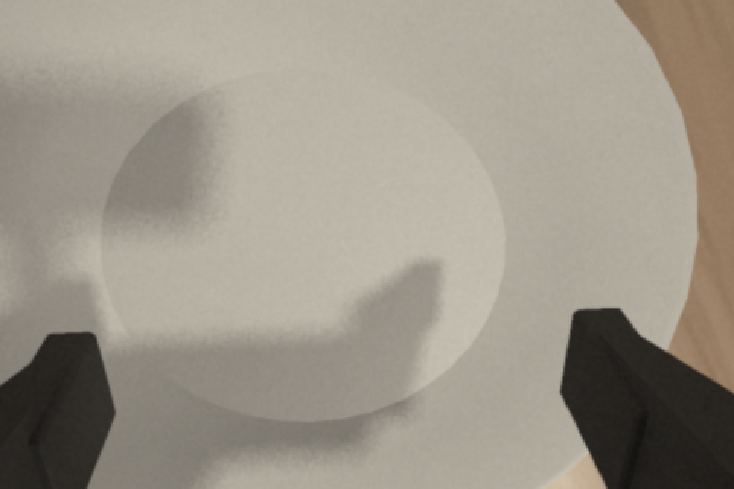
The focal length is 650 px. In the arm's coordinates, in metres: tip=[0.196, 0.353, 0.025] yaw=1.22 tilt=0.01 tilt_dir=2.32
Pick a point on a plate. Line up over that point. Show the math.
Plate: at (296, 218)
Where the gripper would land: (329, 216)
Error right in the picture ≈ -0.008 m
Error up in the picture ≈ -0.001 m
Picture right, in the arm's axes = (cos(yaw), sin(yaw)) = (cos(1.22), sin(1.22)) = (0.344, 0.939)
Picture up, in the arm's axes = (-sin(yaw), cos(yaw)) = (-0.939, 0.344)
Move = error right * picture right + error up * picture up = -0.008 * (0.344, 0.939) + (-0.001) * (-0.939, 0.344) = (-0.002, -0.008) m
New position = tip + move = (0.196, 0.353) + (-0.002, -0.008) = (0.194, 0.345) m
Length of the move = sqrt((-0.002)^2 + (-0.008)^2) = 0.008 m
Lined up already (within 0.02 m)? 0.008 < 0.02, so yes
